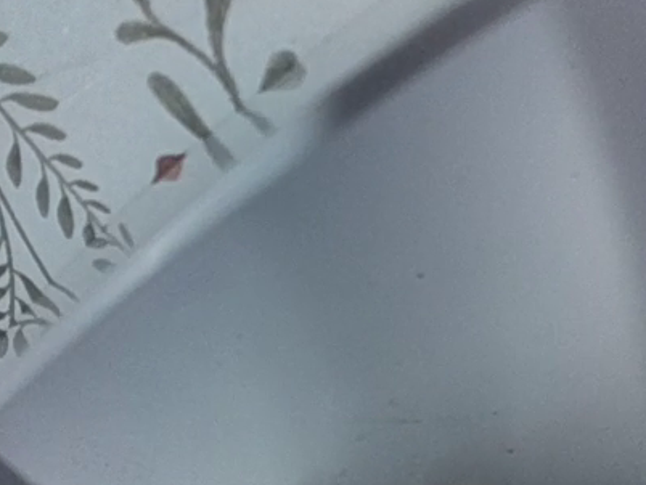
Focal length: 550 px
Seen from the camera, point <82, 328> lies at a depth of 75 mm.
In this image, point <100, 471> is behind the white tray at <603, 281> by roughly 24 mm.
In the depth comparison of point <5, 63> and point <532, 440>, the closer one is point <5, 63>.
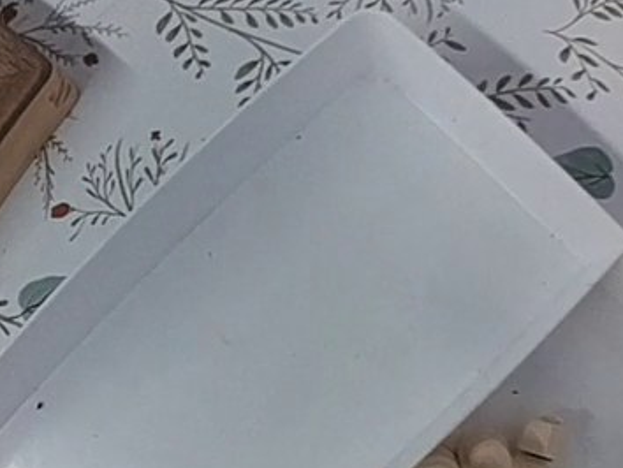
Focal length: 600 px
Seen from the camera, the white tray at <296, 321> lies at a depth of 186 mm.
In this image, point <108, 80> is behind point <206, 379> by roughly 32 mm.
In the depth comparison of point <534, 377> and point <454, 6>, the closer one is point <534, 377>.
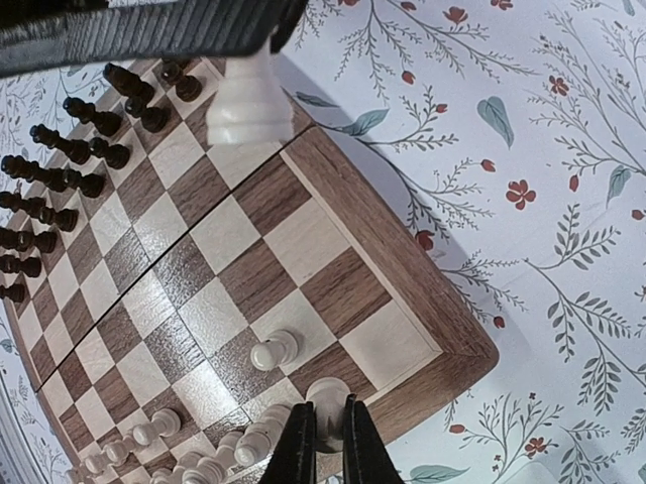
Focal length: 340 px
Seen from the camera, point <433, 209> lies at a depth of 172 mm.
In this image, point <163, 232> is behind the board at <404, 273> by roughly 27 mm.
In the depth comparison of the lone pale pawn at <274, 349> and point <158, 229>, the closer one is the lone pale pawn at <274, 349>.
